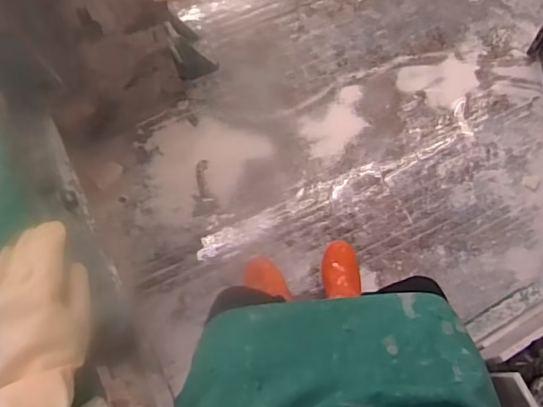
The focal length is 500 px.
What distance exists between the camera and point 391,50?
1.44 meters

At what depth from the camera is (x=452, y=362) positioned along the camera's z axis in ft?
2.00

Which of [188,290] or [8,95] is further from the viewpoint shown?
[188,290]

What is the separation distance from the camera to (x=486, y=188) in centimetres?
129.5

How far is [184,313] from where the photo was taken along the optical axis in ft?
4.16

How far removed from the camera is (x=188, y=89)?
1456mm

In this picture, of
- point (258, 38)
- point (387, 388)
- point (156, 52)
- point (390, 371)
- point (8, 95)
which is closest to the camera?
point (387, 388)

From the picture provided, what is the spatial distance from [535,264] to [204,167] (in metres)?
0.91

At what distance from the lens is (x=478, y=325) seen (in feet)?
3.33

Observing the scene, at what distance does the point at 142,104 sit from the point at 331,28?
1.952 feet

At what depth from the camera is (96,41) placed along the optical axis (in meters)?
1.10

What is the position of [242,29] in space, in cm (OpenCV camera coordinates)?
(-7.6, -48.8, 140.0)

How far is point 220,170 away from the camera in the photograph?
1.41m

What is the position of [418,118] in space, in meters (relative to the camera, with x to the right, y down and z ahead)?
(0.422, -0.244, 1.376)

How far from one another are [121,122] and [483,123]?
97.8 cm

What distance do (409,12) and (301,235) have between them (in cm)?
77.4

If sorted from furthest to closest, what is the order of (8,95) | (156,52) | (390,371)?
1. (156,52)
2. (8,95)
3. (390,371)

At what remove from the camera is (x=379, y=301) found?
0.73 metres

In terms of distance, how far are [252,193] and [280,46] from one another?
16.84 inches

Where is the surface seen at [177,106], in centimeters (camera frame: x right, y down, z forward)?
(-25.0, -27.1, 144.1)

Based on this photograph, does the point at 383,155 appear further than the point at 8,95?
Yes

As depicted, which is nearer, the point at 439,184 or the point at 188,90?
the point at 439,184

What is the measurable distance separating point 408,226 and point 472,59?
0.56m
